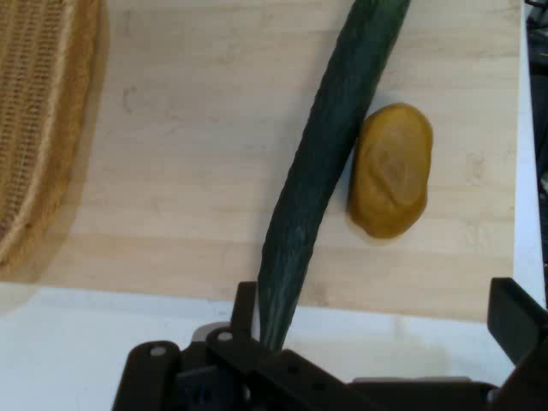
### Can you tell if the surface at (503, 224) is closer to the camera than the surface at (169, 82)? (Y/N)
Y

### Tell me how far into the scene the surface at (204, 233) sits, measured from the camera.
Its depth is about 42.1 cm.

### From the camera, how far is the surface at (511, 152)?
Maybe 37.7 cm.

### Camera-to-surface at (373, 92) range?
Roughly 37.7 cm from the viewpoint.

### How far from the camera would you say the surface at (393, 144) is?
34.2 cm.

